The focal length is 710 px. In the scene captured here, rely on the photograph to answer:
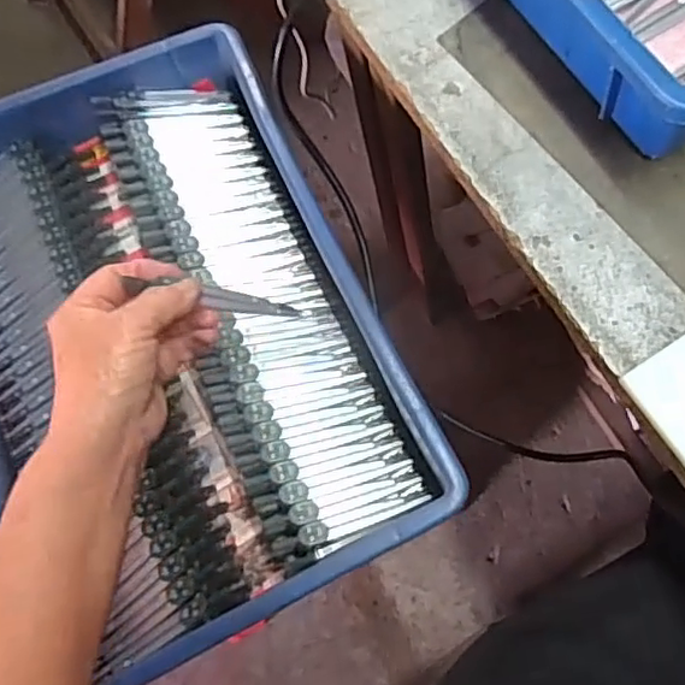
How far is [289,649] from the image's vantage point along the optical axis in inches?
36.60

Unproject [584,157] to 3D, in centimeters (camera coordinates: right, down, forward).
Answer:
(14.6, -11.1, 39.2)

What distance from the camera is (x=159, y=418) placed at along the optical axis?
0.407 meters

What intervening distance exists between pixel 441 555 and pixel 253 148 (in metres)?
0.583

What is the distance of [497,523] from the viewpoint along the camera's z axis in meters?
0.934

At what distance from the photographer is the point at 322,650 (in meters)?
0.925

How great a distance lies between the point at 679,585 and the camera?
38.5 cm

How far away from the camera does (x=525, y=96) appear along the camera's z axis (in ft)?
1.349

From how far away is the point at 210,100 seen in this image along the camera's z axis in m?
0.625

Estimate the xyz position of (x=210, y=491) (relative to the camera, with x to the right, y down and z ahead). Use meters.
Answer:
(-0.082, 0.102, 0.534)

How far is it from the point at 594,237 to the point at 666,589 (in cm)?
20.9

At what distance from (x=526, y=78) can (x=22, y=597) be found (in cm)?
37.0

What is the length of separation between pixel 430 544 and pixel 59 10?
1061mm

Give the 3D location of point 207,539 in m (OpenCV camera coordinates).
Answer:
(-0.076, 0.123, 0.486)

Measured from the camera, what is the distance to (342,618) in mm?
932

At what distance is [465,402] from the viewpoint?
3.423ft
